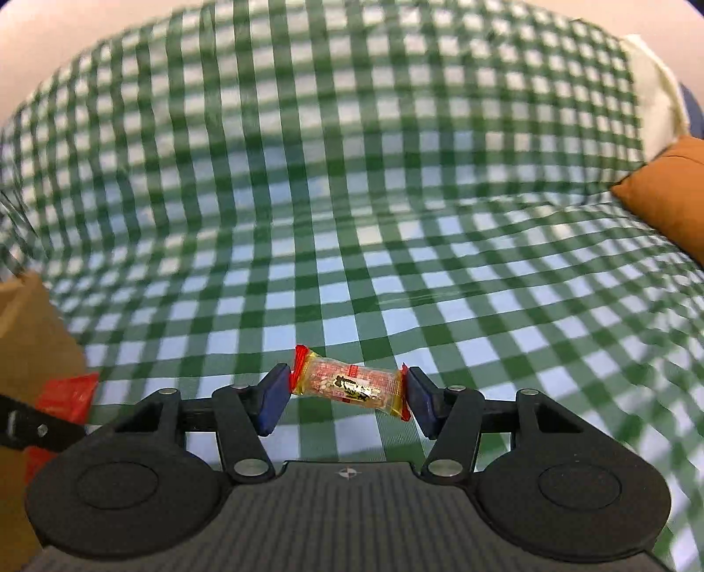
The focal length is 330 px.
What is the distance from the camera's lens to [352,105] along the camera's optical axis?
43.1 centimetres

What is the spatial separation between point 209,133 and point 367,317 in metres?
0.36

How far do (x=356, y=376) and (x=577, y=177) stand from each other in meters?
0.60

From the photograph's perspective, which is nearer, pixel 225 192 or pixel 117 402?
pixel 117 402

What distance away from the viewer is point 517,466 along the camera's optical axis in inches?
2.08

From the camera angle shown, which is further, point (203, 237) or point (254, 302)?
point (203, 237)

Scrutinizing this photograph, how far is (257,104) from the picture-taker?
1.367 feet

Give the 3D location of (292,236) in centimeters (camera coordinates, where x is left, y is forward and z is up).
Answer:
(8.1, 46.4, 8.4)

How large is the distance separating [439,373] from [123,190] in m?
0.53

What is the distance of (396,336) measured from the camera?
0.996 ft

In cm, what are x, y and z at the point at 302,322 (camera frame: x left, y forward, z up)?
(4.7, 32.9, -2.8)

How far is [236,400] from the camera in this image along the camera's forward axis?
0.279 ft

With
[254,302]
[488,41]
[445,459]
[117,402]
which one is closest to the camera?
[445,459]

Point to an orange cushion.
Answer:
(673, 194)

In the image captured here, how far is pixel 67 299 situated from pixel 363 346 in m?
0.50

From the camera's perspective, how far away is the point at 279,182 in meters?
0.46

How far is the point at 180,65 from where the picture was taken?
0.37 m

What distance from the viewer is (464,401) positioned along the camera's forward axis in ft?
0.28
